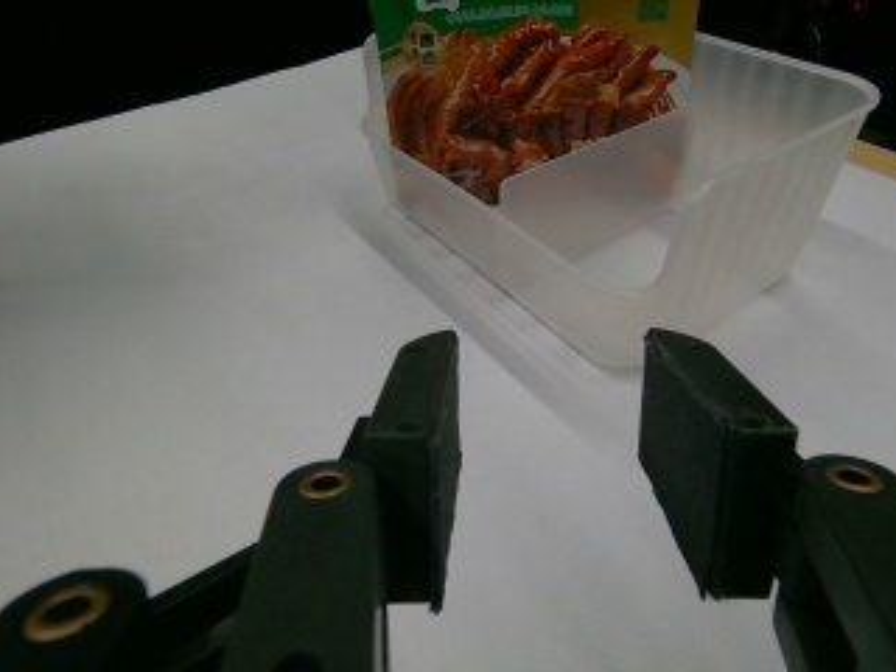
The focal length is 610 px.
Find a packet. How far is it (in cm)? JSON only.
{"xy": [519, 79], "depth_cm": 30.2}
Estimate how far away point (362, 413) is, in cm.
25.4
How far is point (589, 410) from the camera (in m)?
0.25
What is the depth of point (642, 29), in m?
0.29
